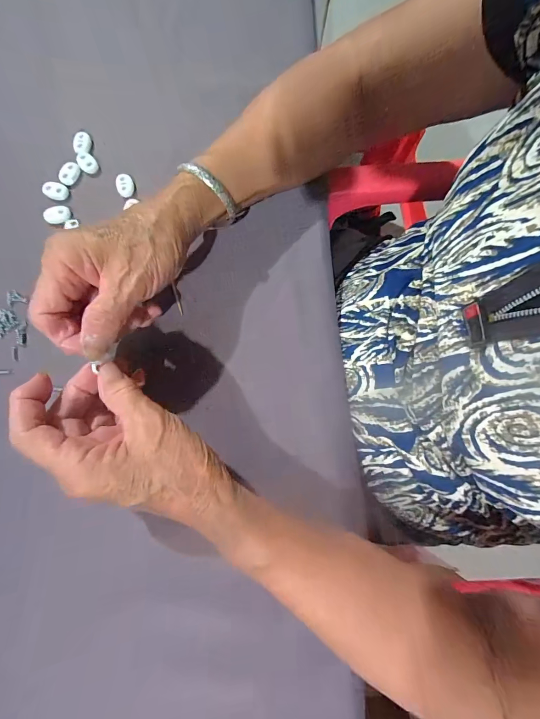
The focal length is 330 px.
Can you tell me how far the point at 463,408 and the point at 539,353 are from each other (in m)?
0.05

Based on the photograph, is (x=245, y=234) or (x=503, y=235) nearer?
(x=503, y=235)

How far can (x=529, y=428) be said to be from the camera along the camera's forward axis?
169 mm

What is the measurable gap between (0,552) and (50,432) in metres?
1.70

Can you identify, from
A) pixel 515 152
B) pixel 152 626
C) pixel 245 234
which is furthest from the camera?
pixel 152 626

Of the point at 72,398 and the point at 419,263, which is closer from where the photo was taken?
the point at 72,398

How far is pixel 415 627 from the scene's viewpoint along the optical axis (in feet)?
0.63

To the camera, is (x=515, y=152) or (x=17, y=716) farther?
(x=17, y=716)

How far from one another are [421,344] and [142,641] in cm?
153.1

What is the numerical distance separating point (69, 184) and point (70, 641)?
5.161 feet

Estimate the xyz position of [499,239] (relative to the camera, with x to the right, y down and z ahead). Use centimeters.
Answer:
(13.2, -6.9, 18.7)

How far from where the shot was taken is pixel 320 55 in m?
0.26

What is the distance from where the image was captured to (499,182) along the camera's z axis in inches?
7.71

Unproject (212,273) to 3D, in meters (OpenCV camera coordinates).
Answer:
(-0.051, -0.077, 0.292)

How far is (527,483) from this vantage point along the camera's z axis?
6.86 inches

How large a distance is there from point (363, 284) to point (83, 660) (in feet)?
5.12

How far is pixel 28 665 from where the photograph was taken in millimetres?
1100

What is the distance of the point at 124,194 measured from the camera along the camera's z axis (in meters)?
0.30

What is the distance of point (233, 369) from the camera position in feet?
0.92

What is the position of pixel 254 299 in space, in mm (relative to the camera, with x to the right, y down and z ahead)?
(-14, -54, 293)

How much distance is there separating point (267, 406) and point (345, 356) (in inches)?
3.33

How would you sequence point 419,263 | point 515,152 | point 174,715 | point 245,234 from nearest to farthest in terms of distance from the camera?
point 515,152 → point 419,263 → point 245,234 → point 174,715

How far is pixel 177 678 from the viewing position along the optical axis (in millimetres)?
1071
